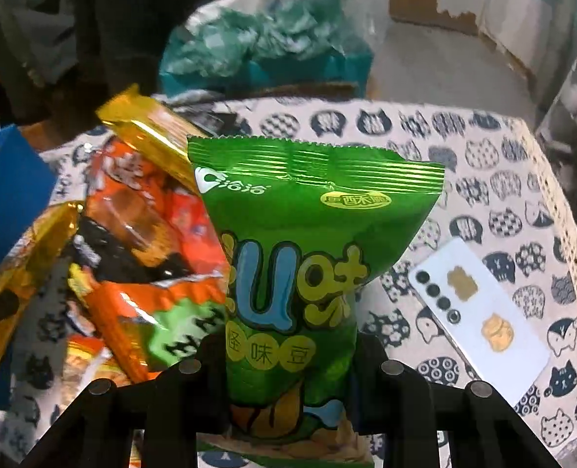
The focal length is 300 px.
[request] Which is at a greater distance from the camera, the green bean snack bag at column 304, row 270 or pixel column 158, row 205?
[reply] Pixel column 158, row 205
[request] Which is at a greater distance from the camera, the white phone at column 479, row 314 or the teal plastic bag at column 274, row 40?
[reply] The teal plastic bag
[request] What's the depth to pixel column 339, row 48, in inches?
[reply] 15.5 in
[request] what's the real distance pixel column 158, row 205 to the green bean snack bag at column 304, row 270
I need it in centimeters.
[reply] 20.9 cm
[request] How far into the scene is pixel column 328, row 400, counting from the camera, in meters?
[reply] 0.075 m
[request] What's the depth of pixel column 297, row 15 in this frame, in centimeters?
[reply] 34.5 cm
